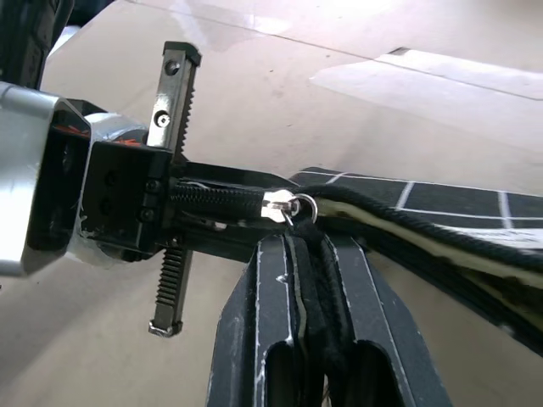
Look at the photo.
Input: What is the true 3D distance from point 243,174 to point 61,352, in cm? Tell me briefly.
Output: Close to 19.2 centimeters.
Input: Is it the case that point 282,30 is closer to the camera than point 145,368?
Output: No.
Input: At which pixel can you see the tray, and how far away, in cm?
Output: No tray in view, so I can't say.
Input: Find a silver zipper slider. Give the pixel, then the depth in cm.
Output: 279,206, 9.8 centimeters
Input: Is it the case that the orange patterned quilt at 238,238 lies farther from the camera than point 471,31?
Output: There isn't an orange patterned quilt in this view.
